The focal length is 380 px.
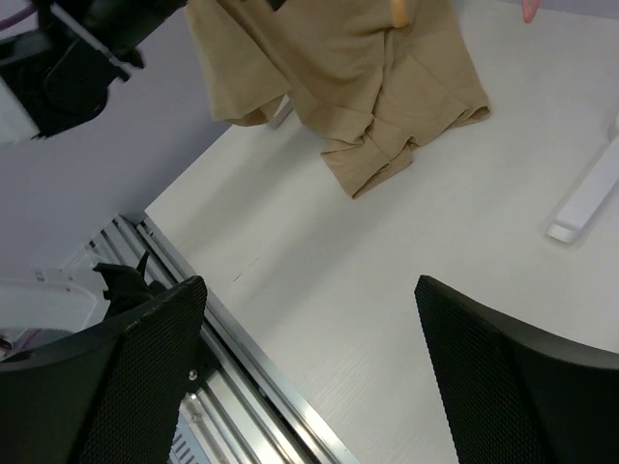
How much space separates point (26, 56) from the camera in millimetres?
267

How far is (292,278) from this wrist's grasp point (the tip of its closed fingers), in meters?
0.390

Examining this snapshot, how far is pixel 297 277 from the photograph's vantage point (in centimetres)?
53.4

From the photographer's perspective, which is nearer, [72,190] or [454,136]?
[454,136]

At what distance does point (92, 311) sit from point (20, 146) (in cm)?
34.7

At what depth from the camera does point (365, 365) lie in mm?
444

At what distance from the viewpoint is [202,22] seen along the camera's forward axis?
1.550 ft

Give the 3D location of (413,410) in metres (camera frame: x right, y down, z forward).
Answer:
(0.107, 0.187, 0.404)

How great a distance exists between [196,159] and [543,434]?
0.803 meters

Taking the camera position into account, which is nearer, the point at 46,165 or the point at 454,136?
the point at 454,136

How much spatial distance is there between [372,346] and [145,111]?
56.0 cm

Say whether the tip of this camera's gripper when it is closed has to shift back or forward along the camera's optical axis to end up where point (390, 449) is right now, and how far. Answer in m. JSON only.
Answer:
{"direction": "forward", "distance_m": 0.245}

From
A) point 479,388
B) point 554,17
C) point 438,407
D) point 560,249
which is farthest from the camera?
point 554,17

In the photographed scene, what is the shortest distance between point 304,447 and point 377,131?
0.449 m

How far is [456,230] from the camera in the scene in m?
0.484

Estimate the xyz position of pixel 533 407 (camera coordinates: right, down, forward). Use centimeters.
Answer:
(4.2, 3.3, 7.2)

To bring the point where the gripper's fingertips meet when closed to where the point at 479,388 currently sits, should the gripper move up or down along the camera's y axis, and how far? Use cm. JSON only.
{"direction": "down", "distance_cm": 2.0}

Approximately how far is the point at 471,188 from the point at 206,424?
46.1 cm

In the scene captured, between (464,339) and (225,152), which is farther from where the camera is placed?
(225,152)

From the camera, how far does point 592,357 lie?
2.79 inches

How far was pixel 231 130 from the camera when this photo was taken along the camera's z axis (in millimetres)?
746

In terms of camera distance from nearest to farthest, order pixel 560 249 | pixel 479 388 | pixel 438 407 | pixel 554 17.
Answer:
pixel 479 388, pixel 438 407, pixel 560 249, pixel 554 17

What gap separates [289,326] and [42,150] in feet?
1.601

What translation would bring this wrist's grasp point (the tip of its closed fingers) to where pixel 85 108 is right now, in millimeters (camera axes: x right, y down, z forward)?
(-182, -122, 153)

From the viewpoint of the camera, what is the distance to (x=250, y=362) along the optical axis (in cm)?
50.1

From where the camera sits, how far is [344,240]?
1.757 feet

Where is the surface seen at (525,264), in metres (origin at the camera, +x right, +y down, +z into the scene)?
(0.245, 0.033, 0.434)
